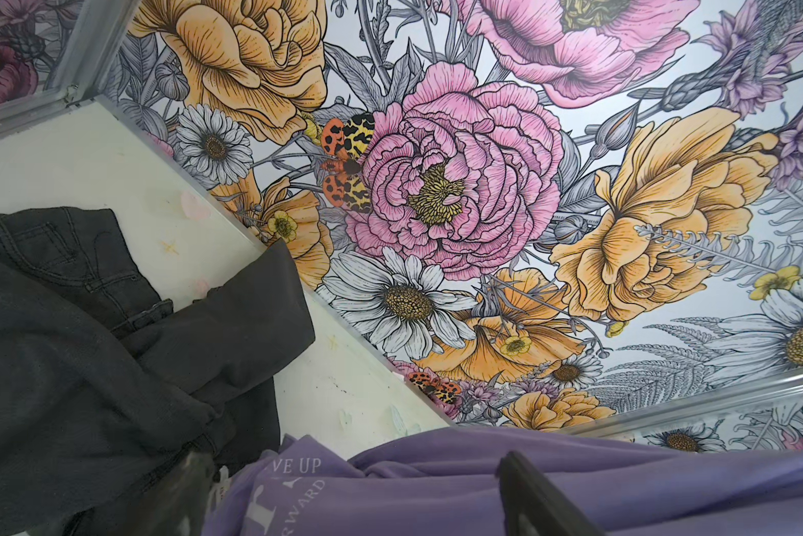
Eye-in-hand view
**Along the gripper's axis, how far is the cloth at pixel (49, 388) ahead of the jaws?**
15.5 centimetres.

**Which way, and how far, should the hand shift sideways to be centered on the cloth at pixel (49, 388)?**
Left 24.7 centimetres.

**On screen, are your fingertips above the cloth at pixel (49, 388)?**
No.

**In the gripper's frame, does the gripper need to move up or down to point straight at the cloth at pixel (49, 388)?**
Down.

